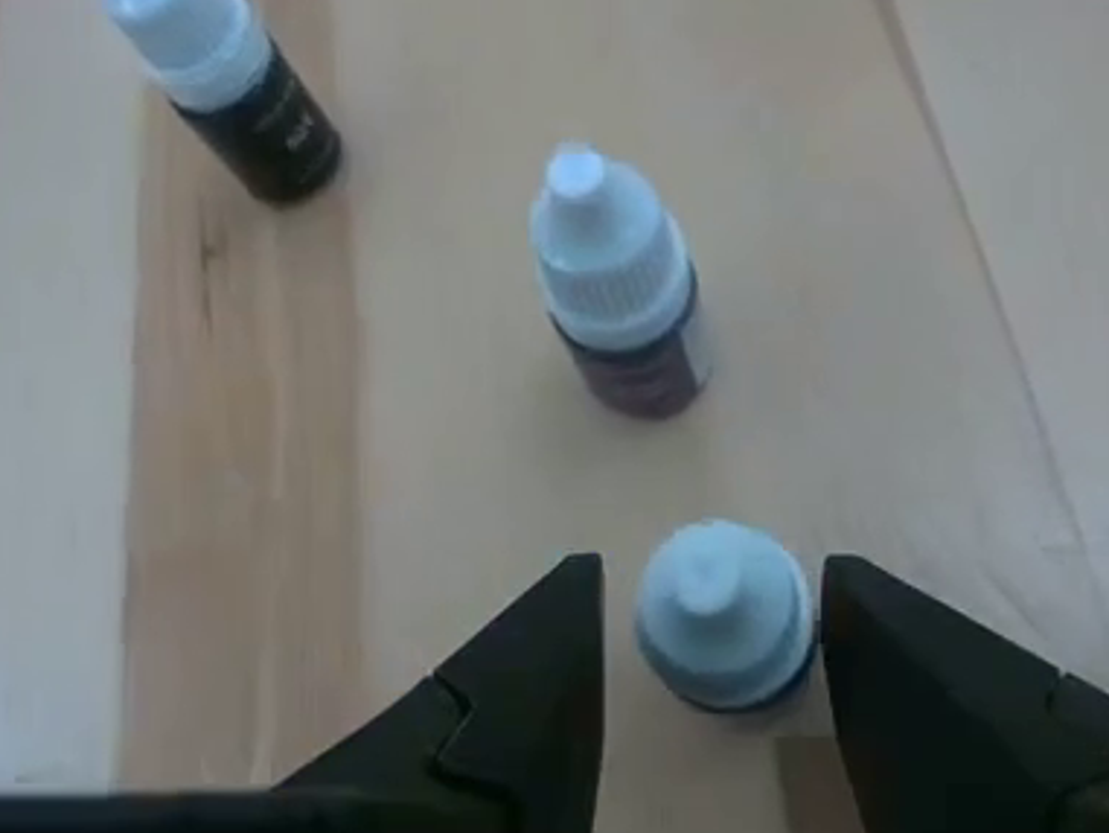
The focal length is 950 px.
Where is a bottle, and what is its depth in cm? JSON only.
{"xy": [243, 100], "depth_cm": 13.9}
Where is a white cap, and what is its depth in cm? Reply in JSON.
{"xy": [726, 607], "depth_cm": 9.2}
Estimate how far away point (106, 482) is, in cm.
14.8
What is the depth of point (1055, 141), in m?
0.14
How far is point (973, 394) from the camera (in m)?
0.13
